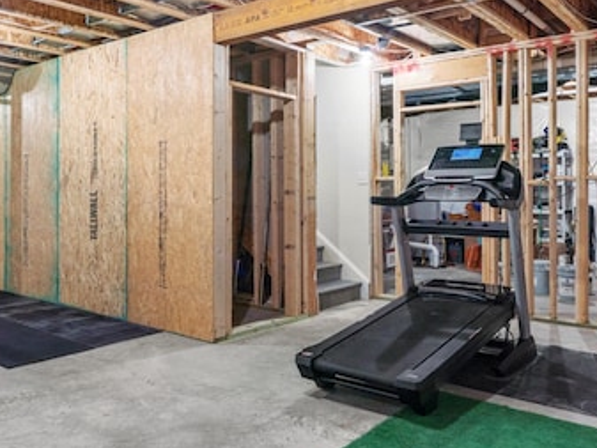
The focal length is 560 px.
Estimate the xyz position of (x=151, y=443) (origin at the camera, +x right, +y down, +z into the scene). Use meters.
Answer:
(-0.74, 1.10, 2.74)

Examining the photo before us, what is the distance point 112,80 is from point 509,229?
12.8 ft

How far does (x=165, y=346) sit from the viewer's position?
453 cm

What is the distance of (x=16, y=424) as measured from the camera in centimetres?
292

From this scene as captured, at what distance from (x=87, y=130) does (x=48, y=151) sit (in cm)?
83

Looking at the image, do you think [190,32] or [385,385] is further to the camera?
[190,32]

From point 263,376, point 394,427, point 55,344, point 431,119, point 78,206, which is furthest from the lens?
point 431,119

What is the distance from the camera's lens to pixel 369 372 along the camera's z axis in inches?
126

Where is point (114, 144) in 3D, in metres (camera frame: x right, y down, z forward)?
(-1.84, -0.79, 5.42)

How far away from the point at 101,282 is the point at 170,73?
2244 mm

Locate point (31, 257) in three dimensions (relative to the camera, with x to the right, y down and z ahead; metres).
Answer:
(-3.25, 0.41, 6.53)

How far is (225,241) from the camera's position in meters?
4.76

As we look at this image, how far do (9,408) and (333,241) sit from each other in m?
4.32

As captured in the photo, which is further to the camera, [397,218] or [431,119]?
[431,119]

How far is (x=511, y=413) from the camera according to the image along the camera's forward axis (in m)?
3.24

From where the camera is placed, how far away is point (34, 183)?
21.1ft

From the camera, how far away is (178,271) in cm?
490

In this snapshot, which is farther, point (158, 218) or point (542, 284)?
point (542, 284)

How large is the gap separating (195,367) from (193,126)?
2014mm

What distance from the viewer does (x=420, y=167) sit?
10292mm

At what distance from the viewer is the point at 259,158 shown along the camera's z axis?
242 inches

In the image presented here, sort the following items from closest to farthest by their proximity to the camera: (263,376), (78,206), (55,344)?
(263,376)
(55,344)
(78,206)

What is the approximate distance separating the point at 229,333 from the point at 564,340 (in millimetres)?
2810
